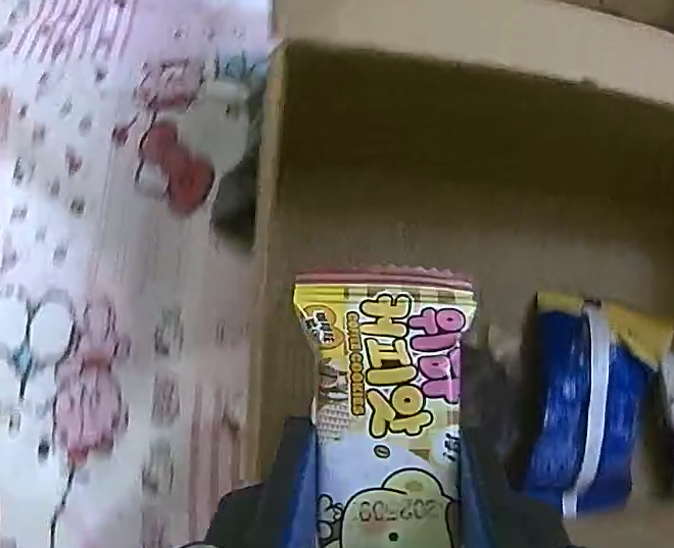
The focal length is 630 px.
Does the camera see the spot at pixel x=377, y=110 from a shorter distance than the spot at pixel x=140, y=2?
Answer:
yes
Which of the spot at pixel x=103, y=500 or the spot at pixel x=462, y=516 is the shorter distance from the camera? Use a full sentence.
Answer:
In the comparison between the spot at pixel x=103, y=500 and the spot at pixel x=462, y=516, the closer to the camera is the spot at pixel x=462, y=516.
From the camera, how far is the spot at pixel x=486, y=327 in cm? Roughly is fine. Use a full sentence.
Answer:
The camera is separated from the spot at pixel x=486, y=327 by 31 cm.
What is the depth value of the spot at pixel x=191, y=474 in cm? Roughly is fine. Use a full sentence.
Answer:
The range from the camera to the spot at pixel x=191, y=474 is 27 cm.
The spot at pixel x=3, y=65 — depth in cm? Roughly is fine. Use a full sentence.
Answer:
The spot at pixel x=3, y=65 appears at a camera distance of 36 cm.
